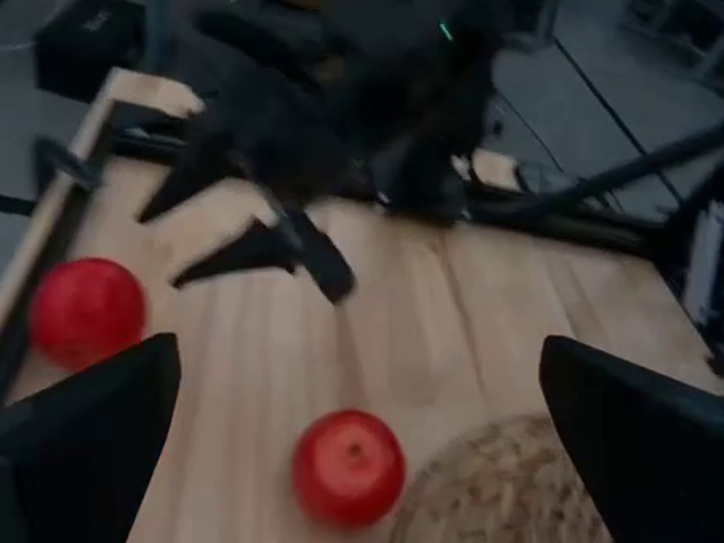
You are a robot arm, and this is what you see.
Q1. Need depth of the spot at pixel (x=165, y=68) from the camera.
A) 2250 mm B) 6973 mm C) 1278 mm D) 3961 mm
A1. A

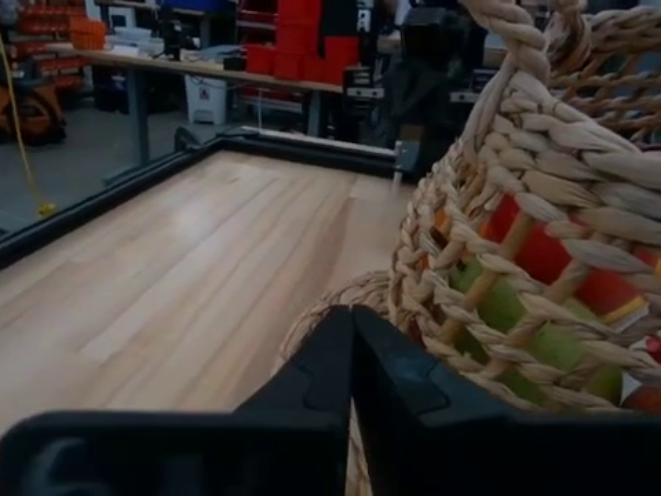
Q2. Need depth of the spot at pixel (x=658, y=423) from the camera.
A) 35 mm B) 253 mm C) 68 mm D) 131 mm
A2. A

